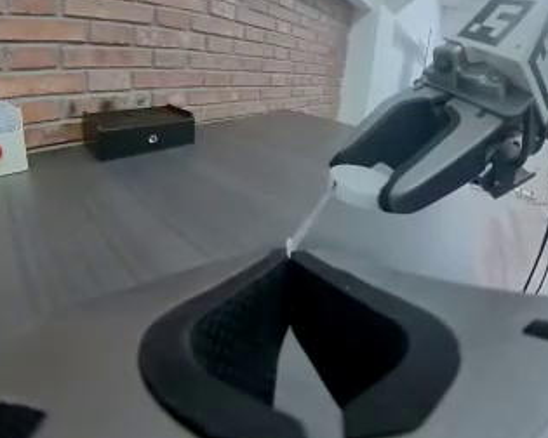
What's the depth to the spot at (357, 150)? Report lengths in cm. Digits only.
20.4
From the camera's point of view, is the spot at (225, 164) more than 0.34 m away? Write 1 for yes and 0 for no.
1
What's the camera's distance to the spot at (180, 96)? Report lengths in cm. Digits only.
71.7
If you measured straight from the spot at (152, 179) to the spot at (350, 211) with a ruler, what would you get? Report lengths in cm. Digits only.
36.7
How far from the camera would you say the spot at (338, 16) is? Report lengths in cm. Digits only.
119.2
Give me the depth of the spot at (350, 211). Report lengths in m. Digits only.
0.458
